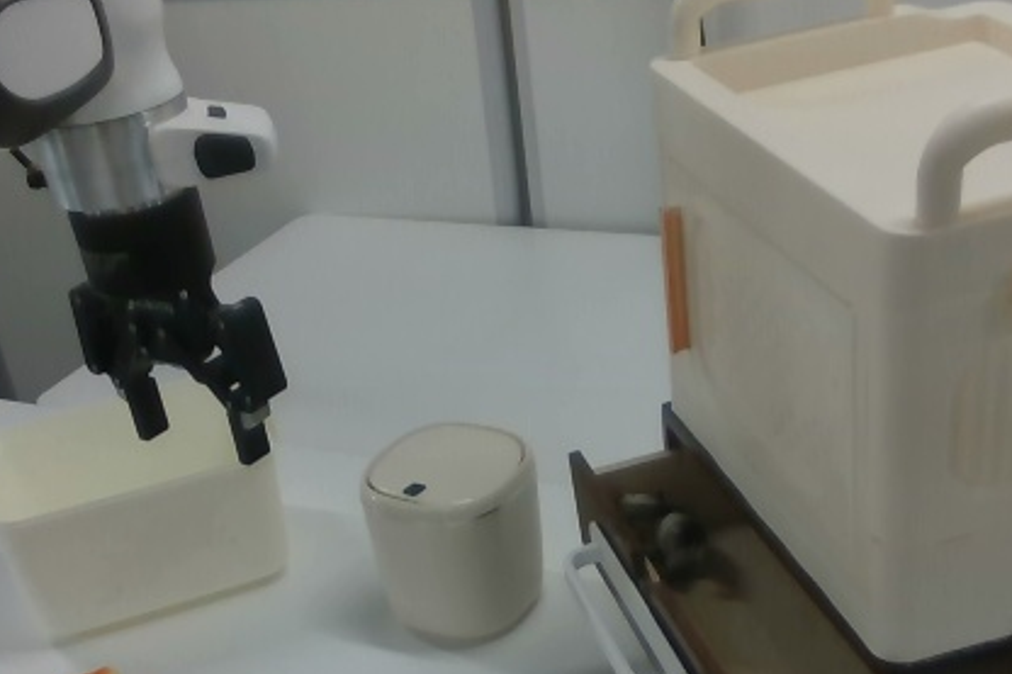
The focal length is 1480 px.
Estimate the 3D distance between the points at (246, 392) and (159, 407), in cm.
11.9
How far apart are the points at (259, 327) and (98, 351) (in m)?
0.134
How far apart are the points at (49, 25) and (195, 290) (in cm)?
18.0
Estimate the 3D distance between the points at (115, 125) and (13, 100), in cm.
8.6
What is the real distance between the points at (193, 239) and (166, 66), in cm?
9.5
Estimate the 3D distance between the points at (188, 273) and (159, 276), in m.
0.018
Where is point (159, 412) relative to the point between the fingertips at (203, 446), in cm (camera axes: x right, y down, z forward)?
-3.2, -2.4, 2.2
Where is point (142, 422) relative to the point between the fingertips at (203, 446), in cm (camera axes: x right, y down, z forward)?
-4.1, -1.6, 1.2
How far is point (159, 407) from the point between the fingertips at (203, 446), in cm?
4.7
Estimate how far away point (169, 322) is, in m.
0.867
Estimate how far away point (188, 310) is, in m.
0.853
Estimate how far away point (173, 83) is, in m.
0.807
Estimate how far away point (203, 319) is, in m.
0.855
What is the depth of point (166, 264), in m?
0.835
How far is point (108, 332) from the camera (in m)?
0.928
